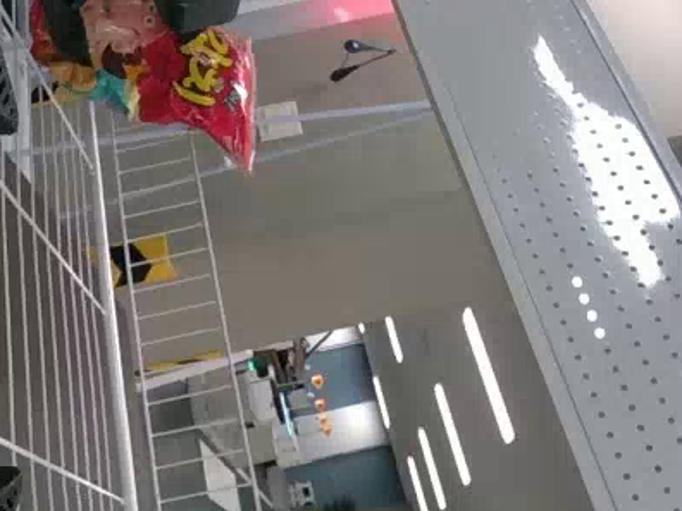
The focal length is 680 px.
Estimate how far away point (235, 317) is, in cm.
220.9
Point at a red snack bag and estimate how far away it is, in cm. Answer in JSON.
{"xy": [197, 81], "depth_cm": 62.1}
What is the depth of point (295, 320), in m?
2.33
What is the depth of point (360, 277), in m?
2.13
